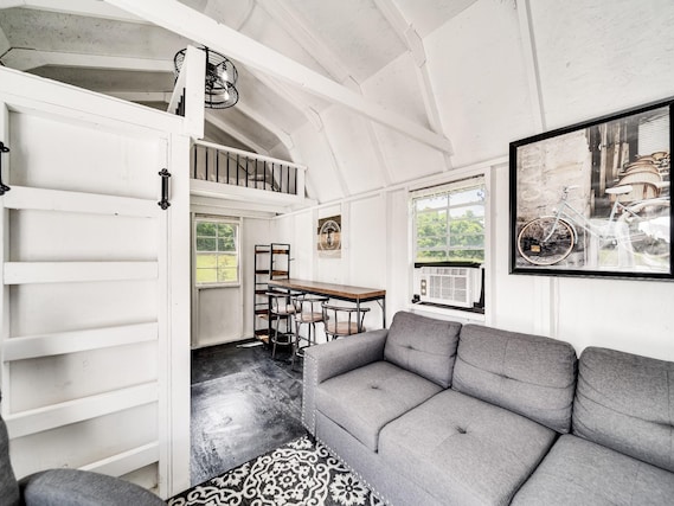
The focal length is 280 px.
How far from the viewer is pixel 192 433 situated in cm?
217

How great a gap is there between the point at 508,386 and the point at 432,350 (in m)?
0.52

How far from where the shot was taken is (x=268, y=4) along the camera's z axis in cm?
235

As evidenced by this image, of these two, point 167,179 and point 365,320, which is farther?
point 365,320

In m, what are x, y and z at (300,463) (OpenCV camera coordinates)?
(-0.25, 1.41, 1.85)

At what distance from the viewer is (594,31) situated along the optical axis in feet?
5.49

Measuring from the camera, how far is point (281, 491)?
5.35ft

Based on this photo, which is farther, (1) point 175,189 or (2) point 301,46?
(2) point 301,46

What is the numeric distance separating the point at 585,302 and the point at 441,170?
1555mm

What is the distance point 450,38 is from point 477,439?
2.67 metres

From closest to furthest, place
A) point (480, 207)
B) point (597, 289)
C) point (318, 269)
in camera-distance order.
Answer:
1. point (597, 289)
2. point (480, 207)
3. point (318, 269)

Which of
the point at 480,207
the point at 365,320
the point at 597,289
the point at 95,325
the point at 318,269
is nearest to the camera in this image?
the point at 95,325

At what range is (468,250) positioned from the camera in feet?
8.48

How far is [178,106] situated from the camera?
2.15 metres

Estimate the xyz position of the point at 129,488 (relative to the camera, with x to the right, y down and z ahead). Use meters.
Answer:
(-0.68, 0.77, 0.89)

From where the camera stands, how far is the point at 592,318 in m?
1.90

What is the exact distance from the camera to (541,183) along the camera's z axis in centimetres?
204

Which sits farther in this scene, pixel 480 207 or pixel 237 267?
pixel 237 267

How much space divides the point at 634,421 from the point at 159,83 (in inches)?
221

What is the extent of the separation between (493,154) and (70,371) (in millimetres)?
3175

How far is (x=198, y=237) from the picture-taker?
4.43 meters

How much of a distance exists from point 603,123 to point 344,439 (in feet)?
8.43

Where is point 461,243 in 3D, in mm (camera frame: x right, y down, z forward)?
(1159, -88, 2643)
